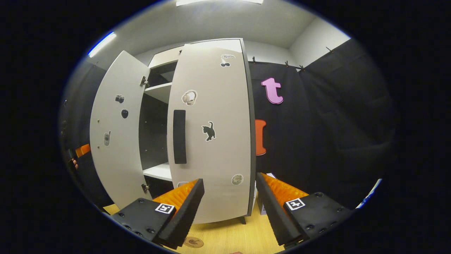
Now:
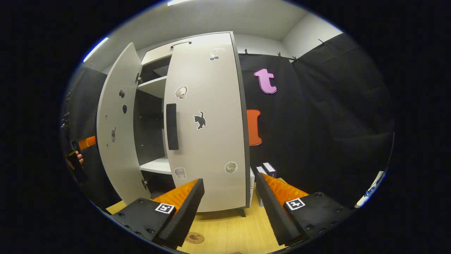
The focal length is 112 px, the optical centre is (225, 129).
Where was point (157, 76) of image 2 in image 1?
[164, 81]
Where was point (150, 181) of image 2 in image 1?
[152, 186]
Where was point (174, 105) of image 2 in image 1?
[182, 111]
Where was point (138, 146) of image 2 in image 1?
[142, 151]
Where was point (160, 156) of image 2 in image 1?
[163, 162]
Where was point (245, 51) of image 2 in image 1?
[253, 59]
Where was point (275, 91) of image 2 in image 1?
[281, 101]
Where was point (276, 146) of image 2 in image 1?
[279, 156]
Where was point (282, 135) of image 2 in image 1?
[286, 145]
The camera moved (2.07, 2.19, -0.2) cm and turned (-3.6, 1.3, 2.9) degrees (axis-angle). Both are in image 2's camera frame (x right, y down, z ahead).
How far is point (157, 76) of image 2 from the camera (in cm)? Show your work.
In image 1: (164, 81)
Lens distortion: too large to triangulate
Estimated depth: about 56.7 cm
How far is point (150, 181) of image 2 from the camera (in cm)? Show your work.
In image 1: (152, 186)
Lens distortion: too large to triangulate
Estimated depth: about 47.7 cm
